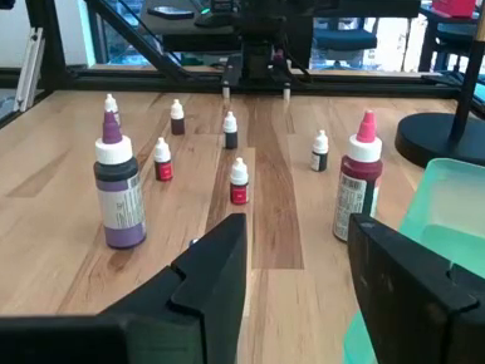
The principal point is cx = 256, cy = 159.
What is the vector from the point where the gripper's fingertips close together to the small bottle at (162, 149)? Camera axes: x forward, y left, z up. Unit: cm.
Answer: [33.4, 12.0, 2.9]
